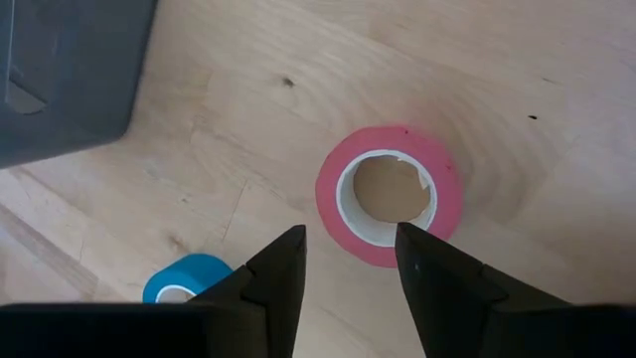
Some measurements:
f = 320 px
lateral gap to the pinkish red tape roll near <363, 234> = 0.4 in right.
the blue tape roll near <200, 269> side relative to gripper (left/right) = Left.
